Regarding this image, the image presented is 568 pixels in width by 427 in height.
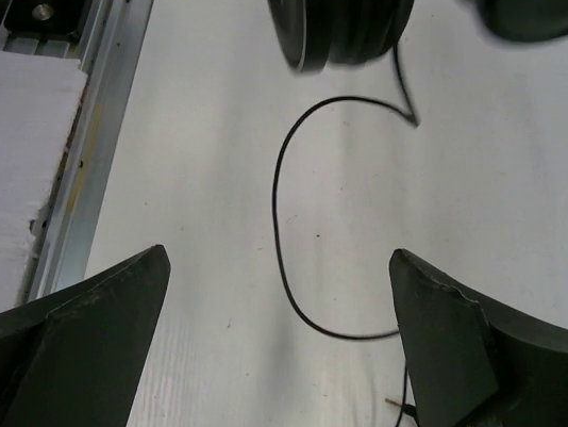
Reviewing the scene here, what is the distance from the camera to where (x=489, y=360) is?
7.5cm

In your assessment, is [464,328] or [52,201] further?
[52,201]

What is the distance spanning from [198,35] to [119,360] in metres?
0.378

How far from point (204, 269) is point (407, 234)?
0.561ft

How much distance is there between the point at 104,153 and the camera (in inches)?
14.55

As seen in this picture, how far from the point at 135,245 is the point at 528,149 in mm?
365

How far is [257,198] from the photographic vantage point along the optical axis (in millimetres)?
357

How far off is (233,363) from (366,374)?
9.9 centimetres

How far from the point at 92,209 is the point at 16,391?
30.3 cm

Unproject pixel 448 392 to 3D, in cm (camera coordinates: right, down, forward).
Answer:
(3.8, 4.1, 9.5)

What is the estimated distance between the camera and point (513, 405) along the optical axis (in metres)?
0.067

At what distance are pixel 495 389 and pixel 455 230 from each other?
30.3cm

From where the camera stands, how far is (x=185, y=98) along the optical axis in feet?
1.281

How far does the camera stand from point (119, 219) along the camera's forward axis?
34.5cm

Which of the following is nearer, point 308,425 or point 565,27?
point 565,27

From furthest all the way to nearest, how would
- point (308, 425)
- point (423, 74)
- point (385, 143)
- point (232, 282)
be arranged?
point (423, 74), point (385, 143), point (232, 282), point (308, 425)

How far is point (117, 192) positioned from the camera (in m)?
0.353

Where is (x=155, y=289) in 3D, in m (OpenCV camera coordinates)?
(-0.042, 0.025, 0.138)

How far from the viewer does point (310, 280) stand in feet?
1.094

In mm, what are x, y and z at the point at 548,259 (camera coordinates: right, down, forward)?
(227, 39, 348)

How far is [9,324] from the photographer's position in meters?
0.080

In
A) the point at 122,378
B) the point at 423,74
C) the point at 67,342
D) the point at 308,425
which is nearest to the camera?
the point at 67,342

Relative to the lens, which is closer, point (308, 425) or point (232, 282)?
point (308, 425)
